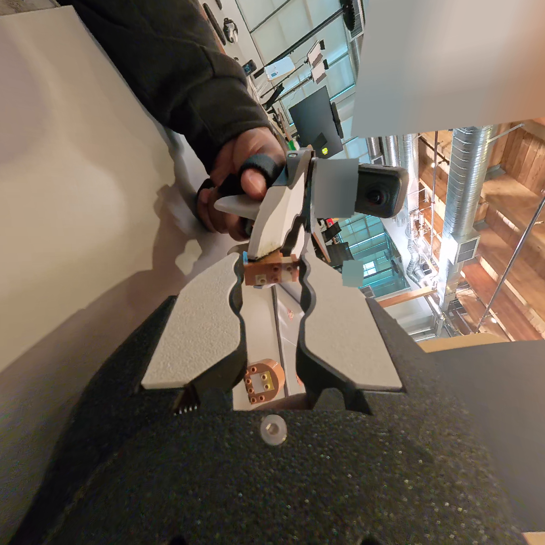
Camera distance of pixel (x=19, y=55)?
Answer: approx. 13.2cm
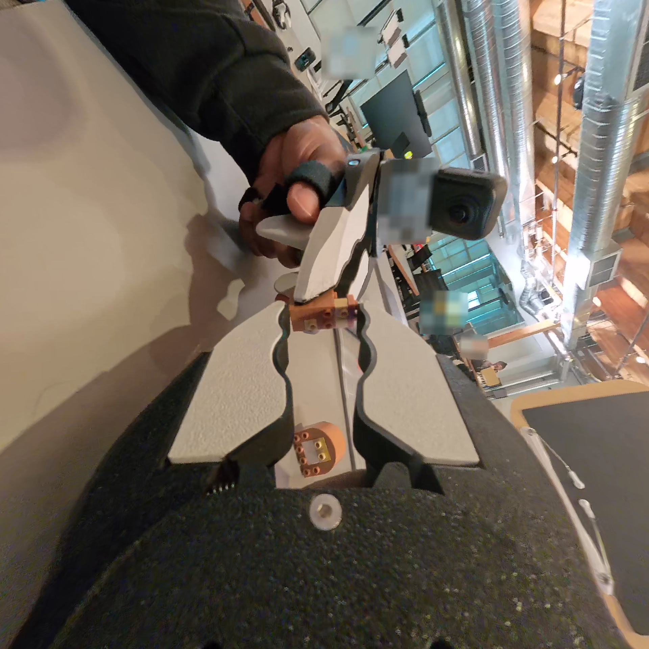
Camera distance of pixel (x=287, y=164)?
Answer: approx. 20.4cm
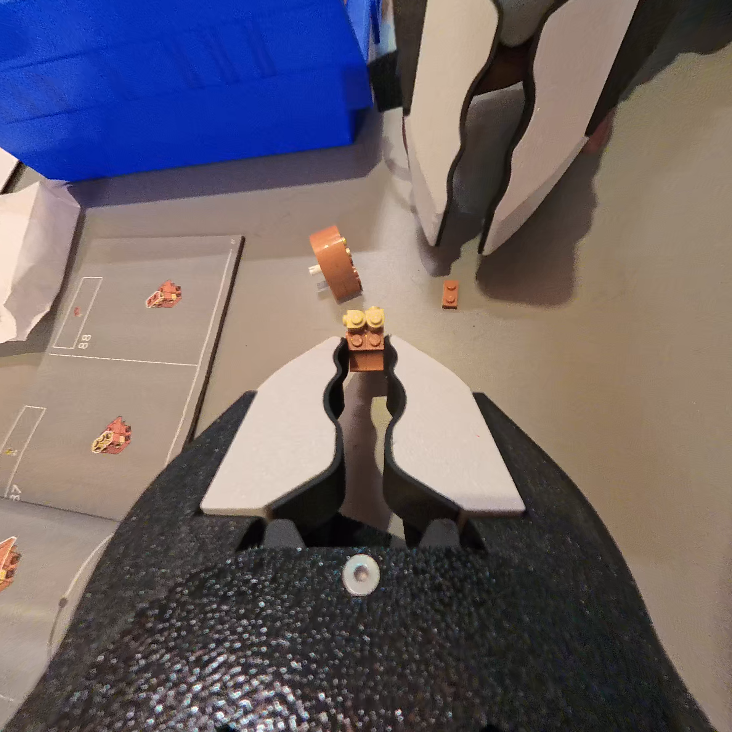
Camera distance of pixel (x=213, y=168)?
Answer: approx. 23.9cm
